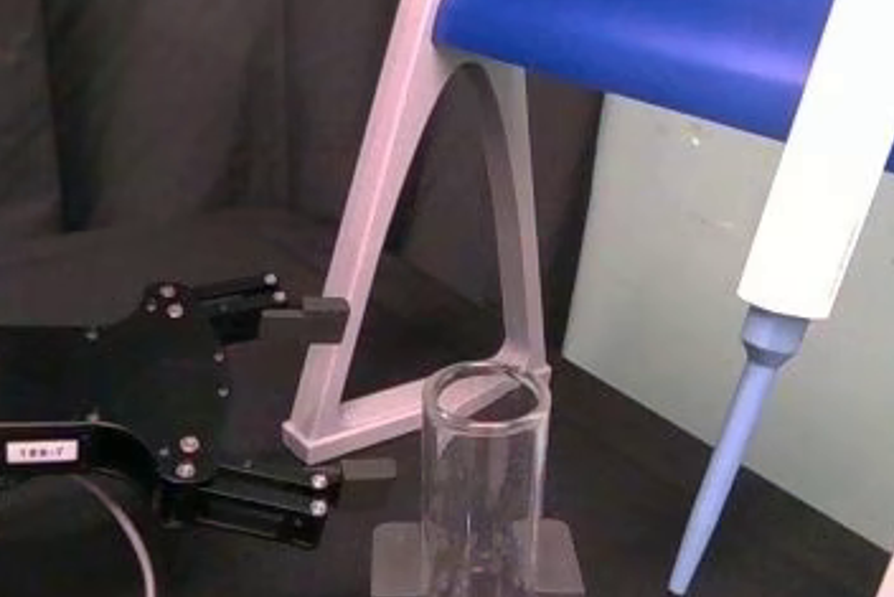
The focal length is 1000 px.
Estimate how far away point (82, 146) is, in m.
0.75
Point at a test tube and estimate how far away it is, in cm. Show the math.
Position in the image: (501, 400)
Edges: (425, 560), (534, 560)
Apparent size = 534 - 425 = 109 px
True size ≈ 1.5 cm
Distance from the camera = focal length · true size / apparent size = 1000 · 1.5 / 109 = 13.8 cm
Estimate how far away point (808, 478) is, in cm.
84.5
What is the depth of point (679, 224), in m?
0.90
